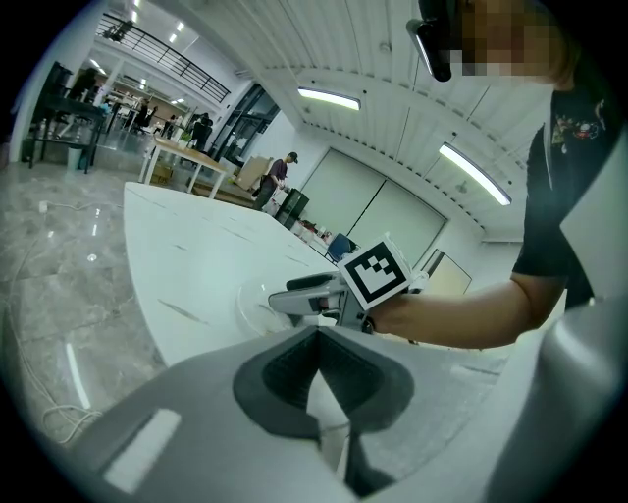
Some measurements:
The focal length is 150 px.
Question: depth of the spot at pixel (373, 143)
Answer: approximately 2.80 m

Question: In this picture, how far from the camera is the spot at pixel (325, 142)?
Answer: approximately 3.46 m

Question: Find the depth of the spot at pixel (359, 184).
Answer: approximately 3.45 m

Question: Compare the depth of the spot at pixel (246, 123) and the spot at pixel (223, 193); which is closer to the camera?
Answer: the spot at pixel (223, 193)

Question: Range to the spot at pixel (284, 321)?
Answer: approximately 0.22 m

